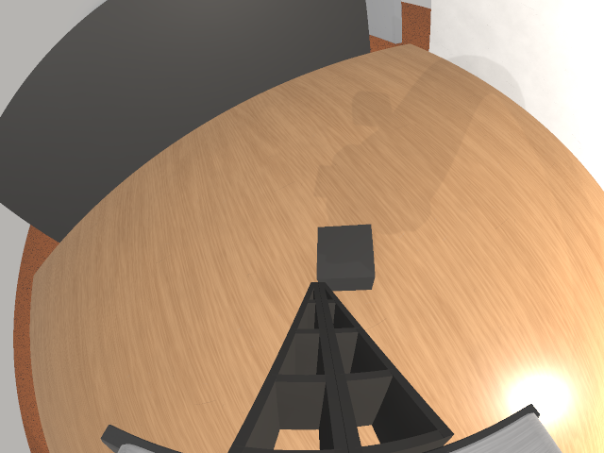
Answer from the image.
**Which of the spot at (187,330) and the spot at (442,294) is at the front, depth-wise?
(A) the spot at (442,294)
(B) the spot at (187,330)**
A

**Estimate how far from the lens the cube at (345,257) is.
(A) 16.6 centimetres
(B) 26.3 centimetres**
A

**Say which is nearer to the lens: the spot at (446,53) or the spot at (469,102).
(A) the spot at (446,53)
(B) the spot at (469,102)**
B

